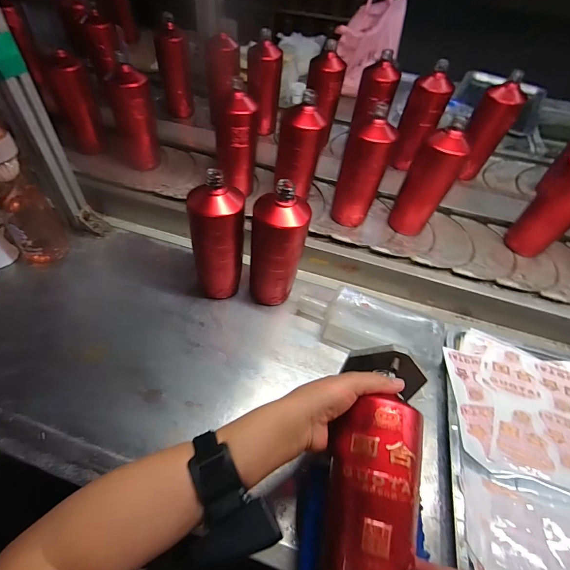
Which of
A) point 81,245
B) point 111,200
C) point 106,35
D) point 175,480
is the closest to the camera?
point 175,480

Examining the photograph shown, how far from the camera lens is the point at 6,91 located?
45.8 centimetres

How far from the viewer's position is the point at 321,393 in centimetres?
31.0

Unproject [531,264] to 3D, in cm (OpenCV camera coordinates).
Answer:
(48.5, -3.7, 70.0)

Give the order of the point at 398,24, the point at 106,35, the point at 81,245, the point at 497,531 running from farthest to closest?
the point at 398,24, the point at 106,35, the point at 81,245, the point at 497,531

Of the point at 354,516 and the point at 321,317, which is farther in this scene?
the point at 321,317

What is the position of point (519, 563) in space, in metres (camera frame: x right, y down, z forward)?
(0.263, 0.316, 0.379)

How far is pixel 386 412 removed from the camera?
31.6cm

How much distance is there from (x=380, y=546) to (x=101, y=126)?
3.001 ft

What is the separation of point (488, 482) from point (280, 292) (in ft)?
1.266

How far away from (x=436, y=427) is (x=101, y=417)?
47.2 cm

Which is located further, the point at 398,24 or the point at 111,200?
the point at 398,24

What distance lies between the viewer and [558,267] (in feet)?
2.323

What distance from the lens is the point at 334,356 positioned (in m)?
0.532

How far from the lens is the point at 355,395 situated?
1.059ft

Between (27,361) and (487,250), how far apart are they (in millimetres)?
850

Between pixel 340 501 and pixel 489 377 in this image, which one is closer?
pixel 340 501

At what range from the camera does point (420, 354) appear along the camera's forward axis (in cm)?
51.0

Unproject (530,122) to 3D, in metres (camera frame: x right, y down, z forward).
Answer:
(0.836, -0.552, 1.244)

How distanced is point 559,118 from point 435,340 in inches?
47.28

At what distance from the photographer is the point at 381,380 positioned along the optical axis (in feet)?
1.102

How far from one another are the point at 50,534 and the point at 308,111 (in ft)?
2.111

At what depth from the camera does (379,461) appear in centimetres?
29.6
